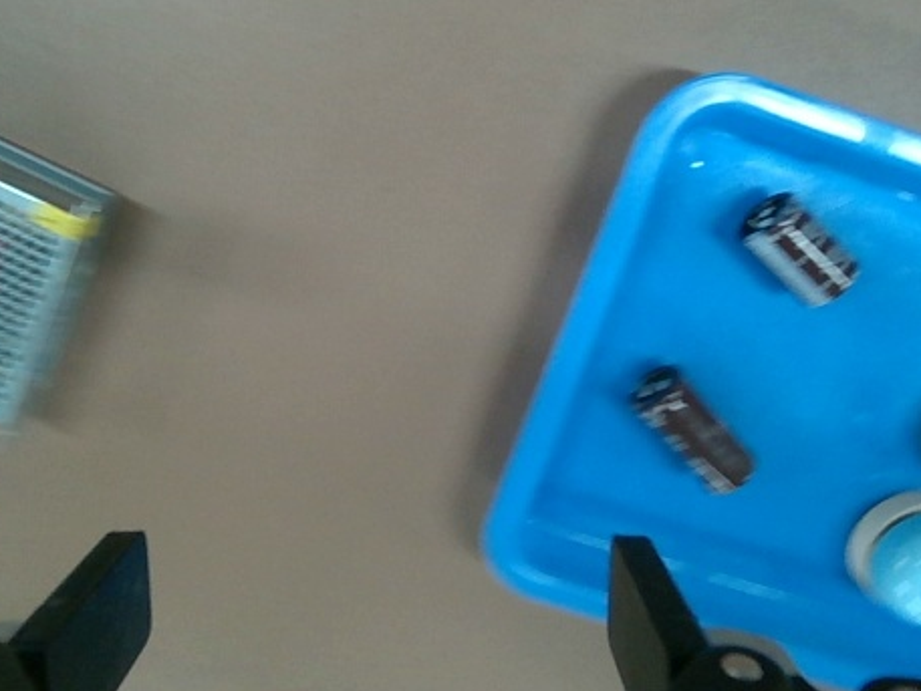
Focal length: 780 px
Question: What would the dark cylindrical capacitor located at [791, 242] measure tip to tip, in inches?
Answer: approx. 2 in

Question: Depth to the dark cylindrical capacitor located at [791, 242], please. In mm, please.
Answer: approx. 336 mm

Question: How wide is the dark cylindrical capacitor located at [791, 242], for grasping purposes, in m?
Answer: approx. 0.03 m

